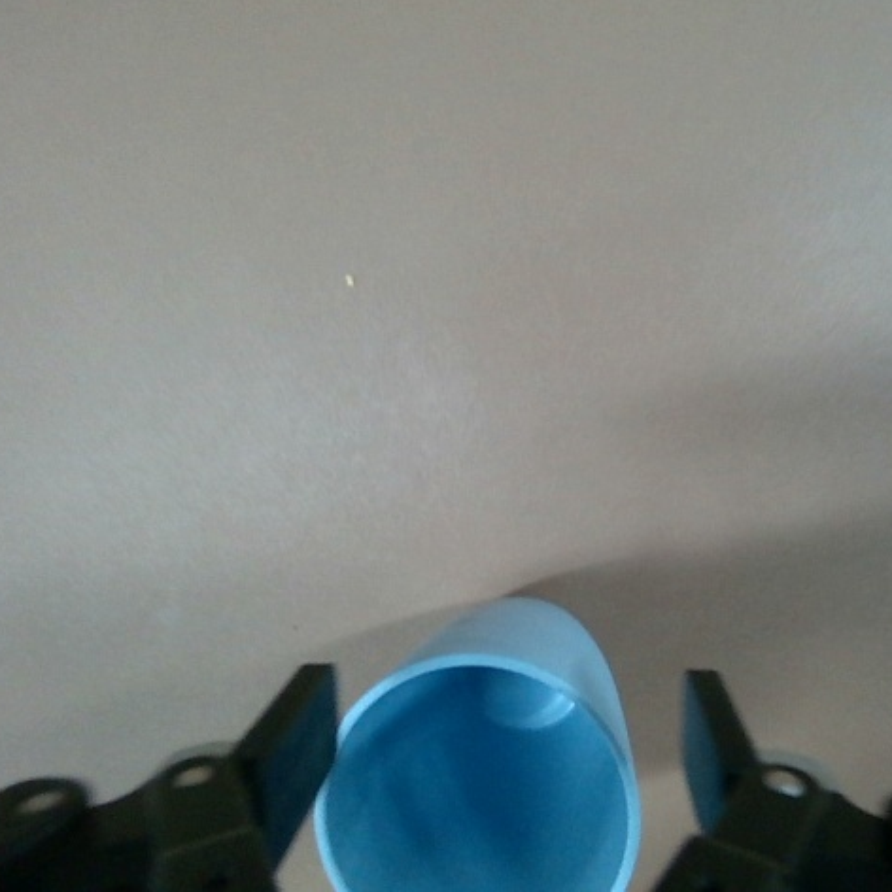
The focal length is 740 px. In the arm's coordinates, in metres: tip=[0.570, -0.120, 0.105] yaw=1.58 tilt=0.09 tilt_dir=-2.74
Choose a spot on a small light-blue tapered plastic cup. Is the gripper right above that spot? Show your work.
Small light-blue tapered plastic cup: at (480, 777)
Going straight down, the gripper lands at: (539, 613)
Gap right in the image ~ -0.018 m
Gap up in the image ~ -0.049 m
Image right, in the arm's axes = (cos(yaw), sin(yaw)) = (cos(1.58), sin(1.58)) = (-0.009, 1.000)
Image up, in the arm's axes = (-sin(yaw), cos(yaw)) = (-1.000, -0.009)
Move = gap right * image right + gap up * image up = -0.018 * (-0.009, 1.000) + (-0.049) * (-1.000, -0.009) = (0.049, -0.018) m
New position = tip + move = (0.570, -0.120) + (0.049, -0.018) = (0.619, -0.138) m
Length of the move = sqrt(0.049**2 + (-0.018)**2) = 0.052 m
Lined up (within 0.02 m)? 0.052 >= 0.02, so no
